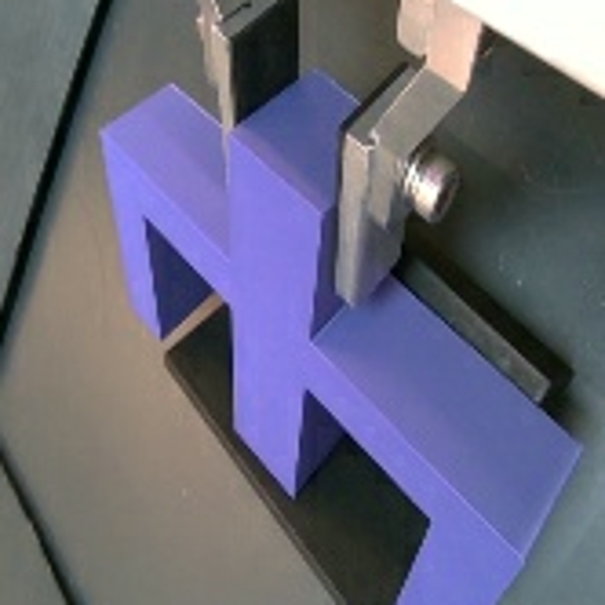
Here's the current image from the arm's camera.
Tell which is farther away: point <315, 318> or point <162, 369>. Format: JSON
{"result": "point <162, 369>"}

I want to know how far point <380, 395> is from the camera. I need it in mm. Format: JSON
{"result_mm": 141}

Does point <129, 209> lie beyond 100 millimetres of the camera? Format: JSON
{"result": true}

I need to know if point <213, 380> is closer than 100 millimetres to the camera. Format: JSON
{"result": false}

Is point <366, 311> in front of point <603, 271>, as seen from the camera? Format: JSON
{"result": true}

Estimate how far point <162, 369> lies from point <380, 395> in the physical scene. I need it in mm. Format: JSON
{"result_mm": 166}

